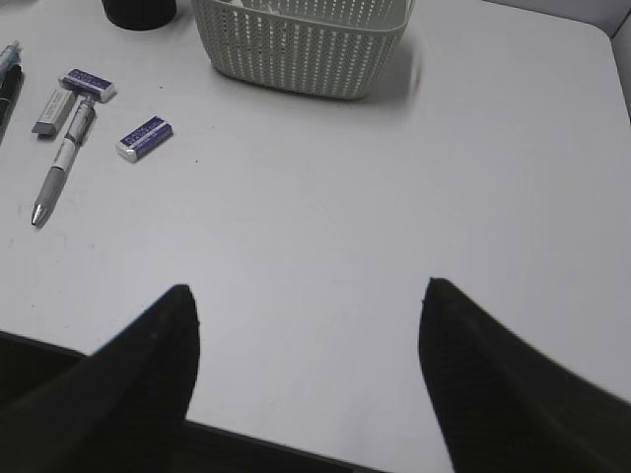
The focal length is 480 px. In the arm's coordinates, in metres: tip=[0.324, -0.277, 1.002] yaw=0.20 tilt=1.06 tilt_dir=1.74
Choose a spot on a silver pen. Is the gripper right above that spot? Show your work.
Silver pen: at (62, 170)
Where the gripper would land: (287, 472)
Offset right in the picture: about -0.191 m
Offset up in the picture: about 0.223 m
Picture right, in the arm's axes = (cos(yaw), sin(yaw)) = (cos(0.20), sin(0.20)) = (0.980, 0.199)
Picture up, in the arm's axes = (-sin(yaw), cos(yaw)) = (-0.199, 0.980)
Move = offset right * picture right + offset up * picture up = -0.191 * (0.980, 0.199) + 0.223 * (-0.199, 0.980) = (-0.232, 0.181) m
Target = tip + move = (0.324, -0.277) + (-0.232, 0.181) = (0.092, -0.096) m
Length of the move = sqrt((-0.232)^2 + 0.181^2) = 0.294 m
Lined up (within 0.02 m)? 0.294 >= 0.02, so no
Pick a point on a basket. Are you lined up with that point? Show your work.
Basket: at (307, 44)
Where the gripper would land: (287, 472)
Offset right in the picture: about 0.009 m
Offset up in the picture: about 0.333 m
Picture right, in the arm's axes = (cos(yaw), sin(yaw)) = (cos(0.20), sin(0.20)) = (0.980, 0.199)
Picture up, in the arm's axes = (-sin(yaw), cos(yaw)) = (-0.199, 0.980)
Move = offset right * picture right + offset up * picture up = 0.009 * (0.980, 0.199) + 0.333 * (-0.199, 0.980) = (-0.057, 0.328) m
Target = tip + move = (0.324, -0.277) + (-0.057, 0.328) = (0.267, 0.051) m
Length of the move = sqrt((-0.057)^2 + 0.328^2) = 0.333 m
Lined up (within 0.02 m)? 0.333 >= 0.02, so no
